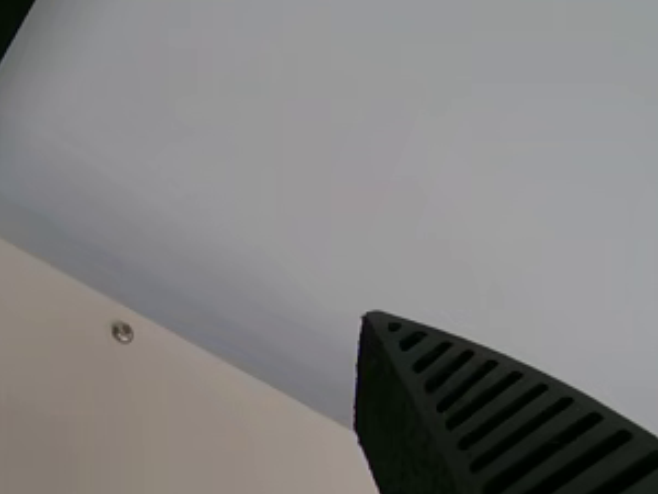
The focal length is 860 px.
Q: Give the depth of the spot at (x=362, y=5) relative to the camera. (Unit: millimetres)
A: It's roughly 419 millimetres from the lens.
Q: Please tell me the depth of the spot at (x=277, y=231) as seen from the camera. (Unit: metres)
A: It's roughly 0.506 metres from the lens.
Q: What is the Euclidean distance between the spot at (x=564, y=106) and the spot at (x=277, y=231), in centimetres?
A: Looks like 16.5 centimetres.
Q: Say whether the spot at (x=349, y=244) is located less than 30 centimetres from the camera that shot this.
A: Nope
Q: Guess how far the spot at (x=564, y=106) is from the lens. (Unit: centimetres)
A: The depth is 45.4 centimetres.
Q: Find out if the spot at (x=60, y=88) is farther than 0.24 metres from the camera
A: Yep
